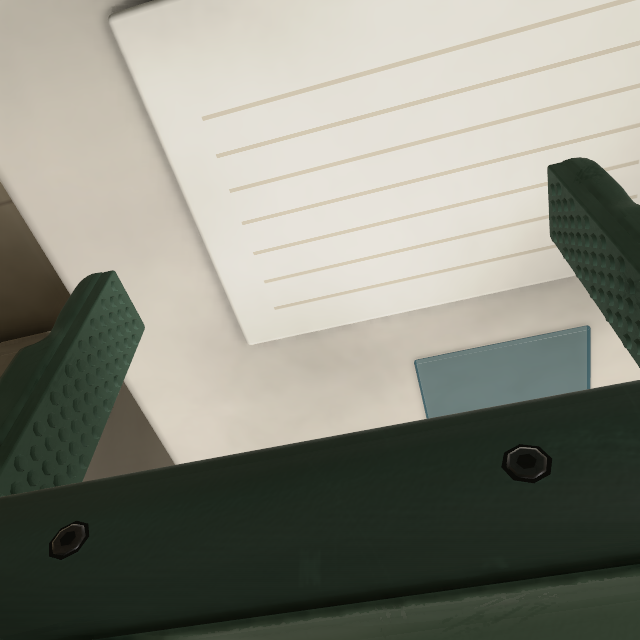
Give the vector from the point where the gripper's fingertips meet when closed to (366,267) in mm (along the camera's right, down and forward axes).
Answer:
(18, -6, 107)

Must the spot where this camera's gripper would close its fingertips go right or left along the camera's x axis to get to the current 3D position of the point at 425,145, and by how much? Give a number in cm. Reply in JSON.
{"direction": "right", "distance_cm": 3.9}

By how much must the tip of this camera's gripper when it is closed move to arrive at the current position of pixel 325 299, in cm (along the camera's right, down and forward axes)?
(0.0, 0.8, 11.7)

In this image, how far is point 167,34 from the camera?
8.02 inches

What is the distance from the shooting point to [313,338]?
288 millimetres

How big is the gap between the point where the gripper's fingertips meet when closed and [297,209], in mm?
96

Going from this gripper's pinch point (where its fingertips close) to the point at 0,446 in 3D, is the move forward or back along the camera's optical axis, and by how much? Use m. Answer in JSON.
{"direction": "back", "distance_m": 0.047}

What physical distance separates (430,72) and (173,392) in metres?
0.199

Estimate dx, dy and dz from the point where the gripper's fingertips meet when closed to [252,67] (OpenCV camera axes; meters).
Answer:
(-0.026, -0.073, 0.058)

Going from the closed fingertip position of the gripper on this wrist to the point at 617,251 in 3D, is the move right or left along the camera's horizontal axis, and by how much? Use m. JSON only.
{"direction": "right", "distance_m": 0.052}

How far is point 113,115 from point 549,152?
0.170 metres

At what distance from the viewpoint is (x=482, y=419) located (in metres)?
0.064

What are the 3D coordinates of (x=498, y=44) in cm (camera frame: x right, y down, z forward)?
(6.3, -9.7, 20.5)

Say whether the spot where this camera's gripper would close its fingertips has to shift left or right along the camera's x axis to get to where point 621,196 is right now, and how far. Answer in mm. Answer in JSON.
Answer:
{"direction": "right", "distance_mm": 59}

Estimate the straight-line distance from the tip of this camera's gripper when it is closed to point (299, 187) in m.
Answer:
0.093

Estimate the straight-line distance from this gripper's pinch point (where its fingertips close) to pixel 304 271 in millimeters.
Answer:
108

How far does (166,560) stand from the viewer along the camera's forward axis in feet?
0.197

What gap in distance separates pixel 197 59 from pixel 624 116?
16.0 cm

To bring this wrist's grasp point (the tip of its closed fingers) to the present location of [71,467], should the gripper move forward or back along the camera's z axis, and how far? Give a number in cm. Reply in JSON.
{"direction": "back", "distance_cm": 3.4}

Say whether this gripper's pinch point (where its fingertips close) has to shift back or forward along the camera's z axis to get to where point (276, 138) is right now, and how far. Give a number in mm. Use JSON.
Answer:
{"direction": "forward", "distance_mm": 73}
